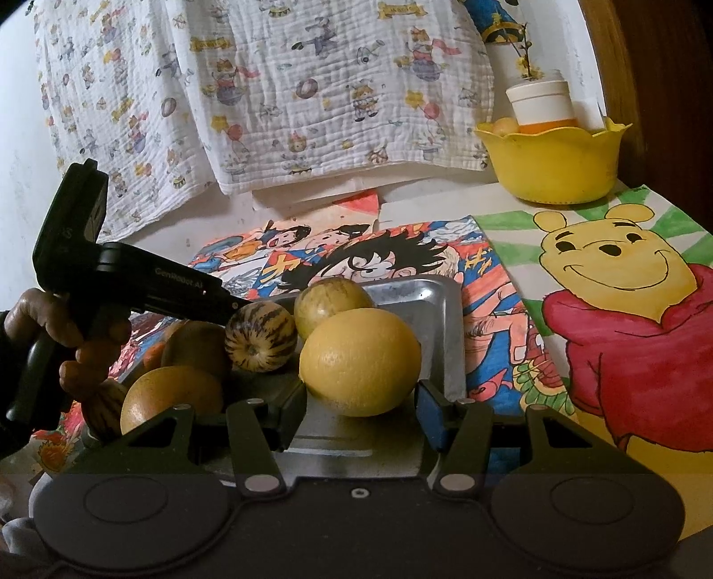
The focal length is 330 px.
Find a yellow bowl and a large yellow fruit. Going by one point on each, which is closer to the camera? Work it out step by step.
Yellow bowl: at (565, 165), depth: about 28.5 cm
Large yellow fruit: at (360, 360), depth: about 14.5 cm
Depths: 14.5 < 28.5
Closer: large yellow fruit
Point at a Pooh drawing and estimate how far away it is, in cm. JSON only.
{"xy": [632, 312], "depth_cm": 17.1}
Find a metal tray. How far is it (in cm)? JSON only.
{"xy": [330, 445], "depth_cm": 16.2}
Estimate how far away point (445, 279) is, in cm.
24.9
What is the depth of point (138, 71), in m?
0.42
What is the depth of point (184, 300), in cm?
18.7
